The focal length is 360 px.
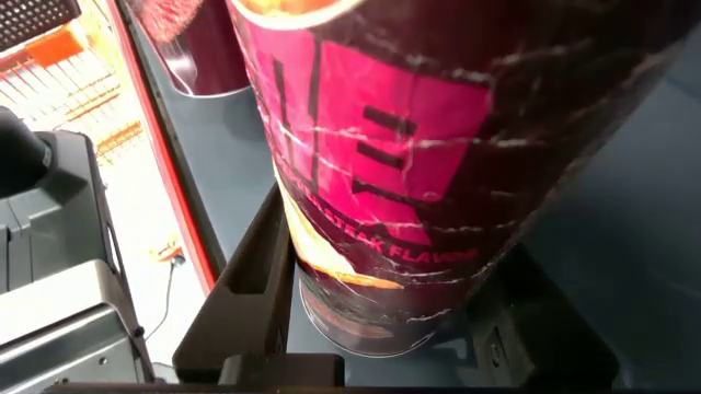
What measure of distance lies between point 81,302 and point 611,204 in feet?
1.363

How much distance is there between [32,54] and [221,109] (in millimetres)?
583

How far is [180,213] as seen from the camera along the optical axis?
21.2 cm

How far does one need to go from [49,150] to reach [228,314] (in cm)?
46.4

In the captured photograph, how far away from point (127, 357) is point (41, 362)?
6.7 cm

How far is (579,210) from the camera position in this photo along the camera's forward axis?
19.2cm

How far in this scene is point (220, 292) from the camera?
8.1cm

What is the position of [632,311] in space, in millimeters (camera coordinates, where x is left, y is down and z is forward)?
(-134, 54, 166)

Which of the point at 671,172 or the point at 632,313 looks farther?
the point at 671,172

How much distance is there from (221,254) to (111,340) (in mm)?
225

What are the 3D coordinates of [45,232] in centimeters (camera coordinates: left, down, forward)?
(31.0, 3.7, 36.3)

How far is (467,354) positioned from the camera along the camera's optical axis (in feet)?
0.534

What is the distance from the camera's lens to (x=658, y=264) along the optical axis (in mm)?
175

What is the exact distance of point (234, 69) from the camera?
174 mm

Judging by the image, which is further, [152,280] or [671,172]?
[152,280]

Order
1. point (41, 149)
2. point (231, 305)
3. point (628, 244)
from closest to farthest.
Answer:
point (231, 305), point (628, 244), point (41, 149)

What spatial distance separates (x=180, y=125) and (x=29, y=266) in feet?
0.802

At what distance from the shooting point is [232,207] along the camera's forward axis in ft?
0.696

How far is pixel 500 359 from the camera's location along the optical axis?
8.5cm

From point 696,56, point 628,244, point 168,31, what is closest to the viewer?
point 168,31

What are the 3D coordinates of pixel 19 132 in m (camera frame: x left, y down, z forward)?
(0.336, -0.065, 0.362)

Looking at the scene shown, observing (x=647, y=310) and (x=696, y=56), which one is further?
(x=696, y=56)

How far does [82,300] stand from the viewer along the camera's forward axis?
1.054ft
